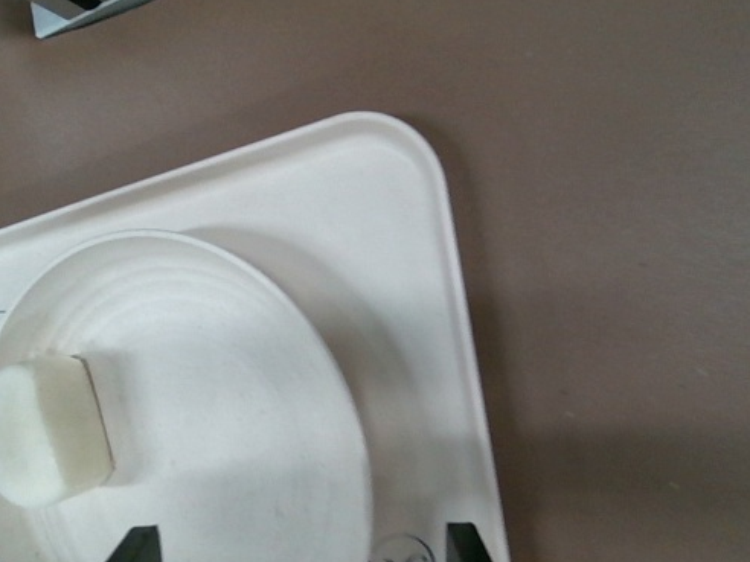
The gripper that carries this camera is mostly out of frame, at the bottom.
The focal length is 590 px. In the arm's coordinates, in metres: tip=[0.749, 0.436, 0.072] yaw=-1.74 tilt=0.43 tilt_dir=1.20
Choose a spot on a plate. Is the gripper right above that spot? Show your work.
Plate: at (227, 408)
Where the gripper would land: (382, 480)
Gap right in the image ≈ -0.068 m
Gap up in the image ≈ 0.024 m
Image right, in the arm's axes = (cos(yaw), sin(yaw)) = (cos(-1.74), sin(-1.74)) = (-0.168, -0.986)
Image up, in the arm's axes = (-sin(yaw), cos(yaw)) = (0.986, -0.168)
Move = gap right · image right + gap up · image up = -0.068 · (-0.168, -0.986) + 0.024 · (0.986, -0.168) = (0.035, 0.063) m
New position = tip + move = (0.749, 0.436) + (0.035, 0.063) = (0.784, 0.499) m
Length of the move = √(0.035² + 0.063²) = 0.072 m
Lined up (within 0.02 m)? 0.072 ≥ 0.02, so no
